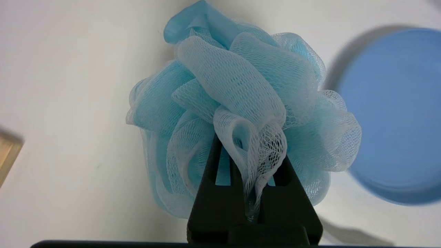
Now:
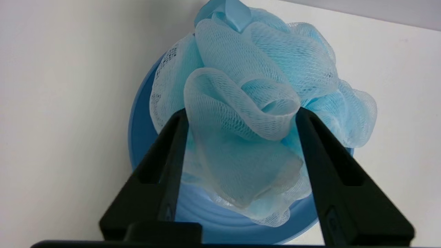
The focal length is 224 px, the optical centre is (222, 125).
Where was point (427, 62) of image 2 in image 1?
out of view
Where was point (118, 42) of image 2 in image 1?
[334, 11]
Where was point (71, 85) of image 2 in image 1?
[290, 28]
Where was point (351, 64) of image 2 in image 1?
out of view
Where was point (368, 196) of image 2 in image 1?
on the gripper
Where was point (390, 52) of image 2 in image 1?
out of view
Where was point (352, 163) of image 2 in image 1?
on the gripper
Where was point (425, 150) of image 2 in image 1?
out of view
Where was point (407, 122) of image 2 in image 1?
out of view
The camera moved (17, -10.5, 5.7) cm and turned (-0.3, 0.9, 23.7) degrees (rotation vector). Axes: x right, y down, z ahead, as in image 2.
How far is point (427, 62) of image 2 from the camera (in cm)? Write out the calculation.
Match in image 1: out of view, so can't triangulate
Depth ≈ 25.3 cm
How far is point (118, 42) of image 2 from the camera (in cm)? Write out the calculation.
Match in image 1: (334, 11)
Lens distortion: small
Without the rotation = (334, 11) rotated by (0.3, -0.9, -23.7) degrees = (275, -24)
Shift in x = 275 - 118 = 157 px
Pixels from centre = 275 - 222 = 53 px
Depth = (focal length · move right - pixels from centre · move ahead) / shift = (224 · 17 - 53 · 5.7) / 157 = (3808 - 302.1) / 157 = 3505.9 / 157 = 22.3 cm
